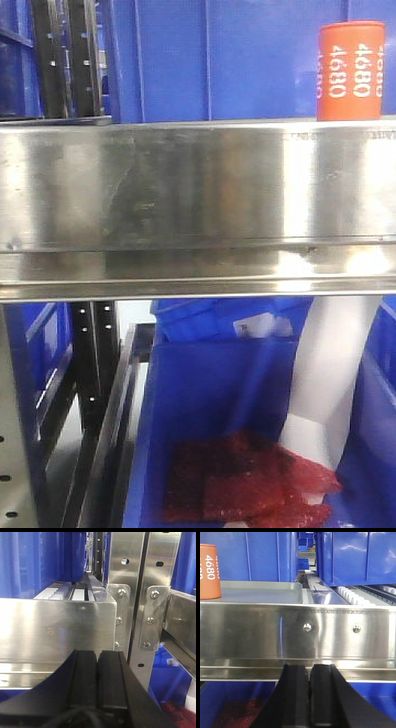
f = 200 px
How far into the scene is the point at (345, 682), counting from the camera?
around 9cm

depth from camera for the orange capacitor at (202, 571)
around 30cm

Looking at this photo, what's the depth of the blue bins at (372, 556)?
around 58cm

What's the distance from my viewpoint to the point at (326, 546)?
around 57cm

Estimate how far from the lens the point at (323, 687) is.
around 9cm

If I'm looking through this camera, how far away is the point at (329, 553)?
around 58cm

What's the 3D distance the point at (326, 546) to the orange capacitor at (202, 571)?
around 38cm

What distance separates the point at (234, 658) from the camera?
around 24cm

